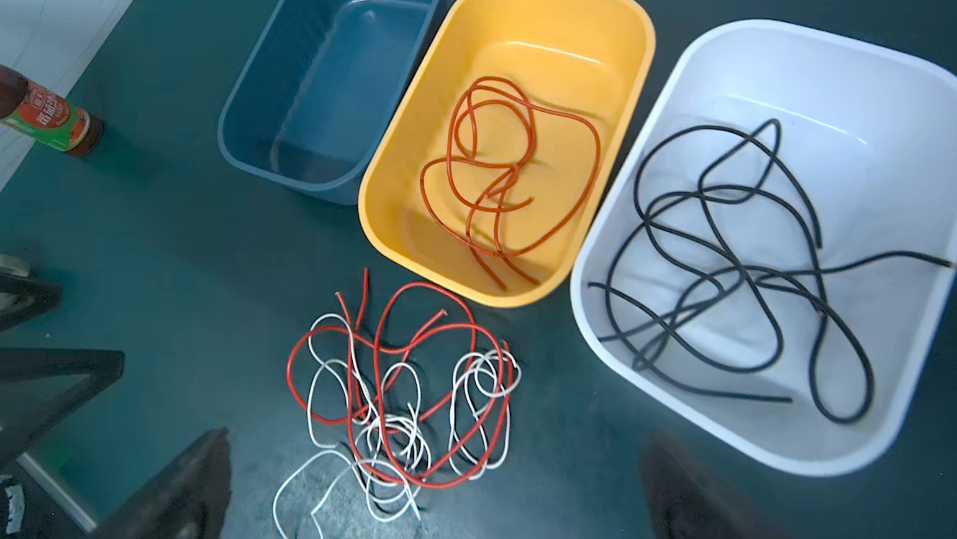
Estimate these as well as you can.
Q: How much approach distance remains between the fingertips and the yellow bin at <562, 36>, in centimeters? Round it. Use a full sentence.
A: In the pointing direction, the distance still to close between the jaws and the yellow bin at <562, 36> is 35 cm.
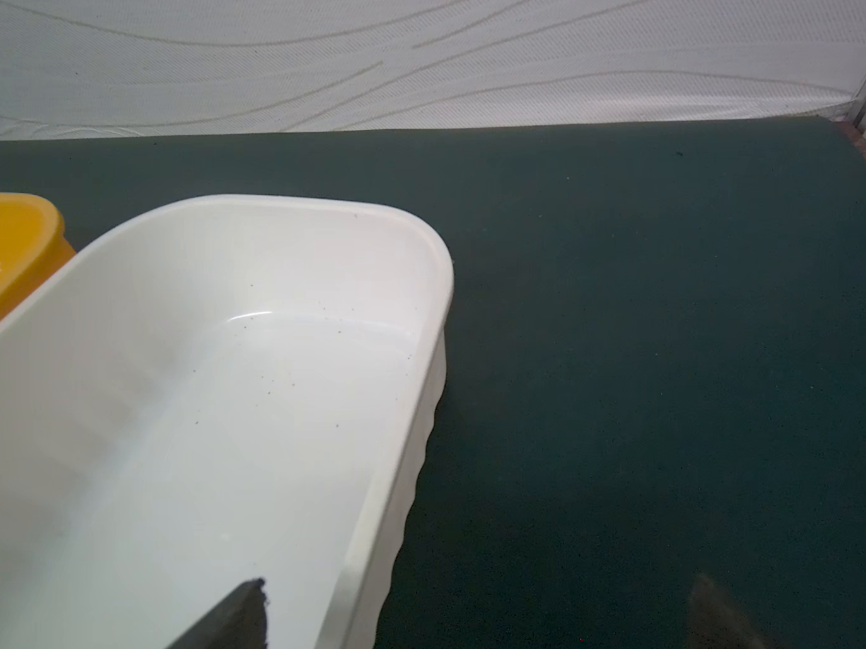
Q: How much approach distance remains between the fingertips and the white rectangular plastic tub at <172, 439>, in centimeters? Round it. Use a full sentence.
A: In the pointing direction, the distance still to close between the jaws and the white rectangular plastic tub at <172, 439> is 10 cm.
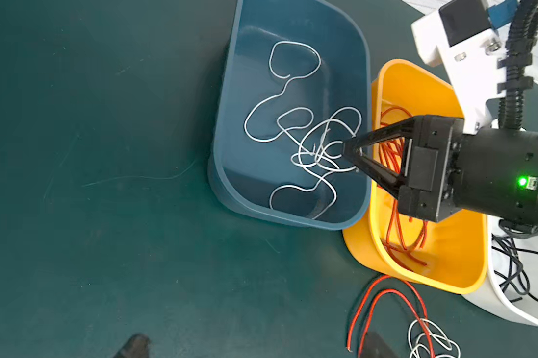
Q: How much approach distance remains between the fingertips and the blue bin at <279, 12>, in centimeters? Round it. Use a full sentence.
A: In the pointing direction, the distance still to close between the jaws and the blue bin at <279, 12> is 35 cm.
